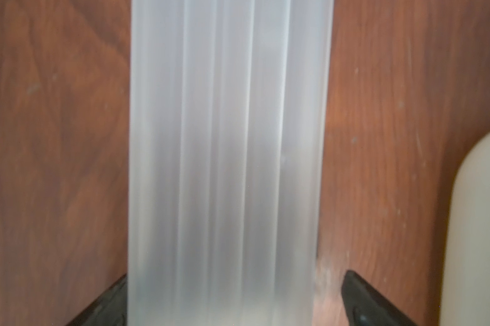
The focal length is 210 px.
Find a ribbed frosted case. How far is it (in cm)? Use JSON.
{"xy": [229, 135], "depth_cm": 9.4}
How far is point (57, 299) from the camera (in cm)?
9.6
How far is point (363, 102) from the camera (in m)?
0.11
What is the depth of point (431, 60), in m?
0.11
